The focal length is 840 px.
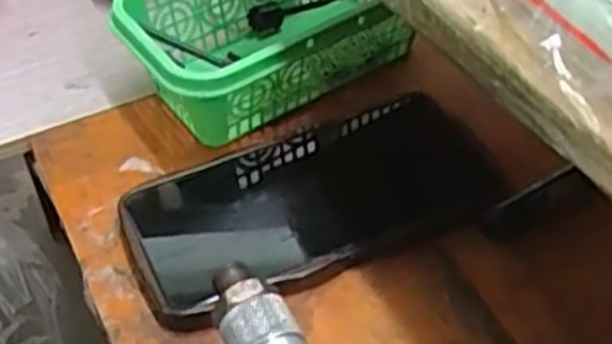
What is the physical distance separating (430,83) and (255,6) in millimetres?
107

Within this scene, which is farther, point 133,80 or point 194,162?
point 133,80

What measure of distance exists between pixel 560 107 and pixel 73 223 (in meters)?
0.24

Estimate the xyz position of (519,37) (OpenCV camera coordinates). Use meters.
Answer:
(0.062, -0.039, 0.254)

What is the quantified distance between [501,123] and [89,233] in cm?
20.2

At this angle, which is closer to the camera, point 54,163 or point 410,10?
point 410,10

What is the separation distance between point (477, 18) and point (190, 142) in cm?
19.4

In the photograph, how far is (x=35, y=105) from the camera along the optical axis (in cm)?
44.5

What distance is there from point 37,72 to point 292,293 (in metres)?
0.21

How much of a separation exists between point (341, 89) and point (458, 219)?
10.3cm

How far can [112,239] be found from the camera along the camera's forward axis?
377 mm

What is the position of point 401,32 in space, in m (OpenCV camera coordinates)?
(0.048, -0.072, 0.443)

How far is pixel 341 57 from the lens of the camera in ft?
1.39

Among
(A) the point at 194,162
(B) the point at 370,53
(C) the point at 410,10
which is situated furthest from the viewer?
(B) the point at 370,53

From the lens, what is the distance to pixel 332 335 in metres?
0.35

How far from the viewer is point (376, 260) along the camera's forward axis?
0.37m

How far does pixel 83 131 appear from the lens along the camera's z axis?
43.2 cm

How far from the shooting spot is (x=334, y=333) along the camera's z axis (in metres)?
0.35

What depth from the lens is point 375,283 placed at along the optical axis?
14.27 inches

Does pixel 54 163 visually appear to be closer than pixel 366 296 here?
No

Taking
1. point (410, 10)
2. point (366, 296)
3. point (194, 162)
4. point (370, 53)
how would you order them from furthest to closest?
point (370, 53) > point (194, 162) > point (366, 296) > point (410, 10)

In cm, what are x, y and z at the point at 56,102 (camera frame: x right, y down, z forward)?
(-13.7, -3.8, 44.9)

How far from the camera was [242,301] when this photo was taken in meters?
0.27
